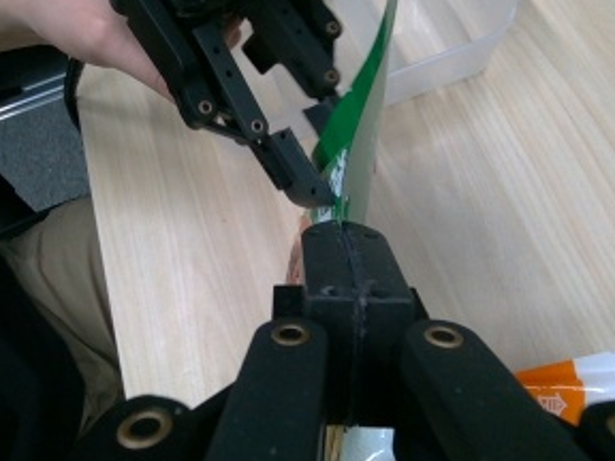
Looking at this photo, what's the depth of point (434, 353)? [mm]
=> 67 mm
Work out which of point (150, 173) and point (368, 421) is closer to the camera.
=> point (368, 421)
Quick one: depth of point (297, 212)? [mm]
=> 336 mm
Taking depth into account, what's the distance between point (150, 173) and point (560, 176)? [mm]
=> 300 mm
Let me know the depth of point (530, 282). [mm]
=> 298 mm
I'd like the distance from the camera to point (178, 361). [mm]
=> 308 mm
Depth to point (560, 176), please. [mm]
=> 321 mm
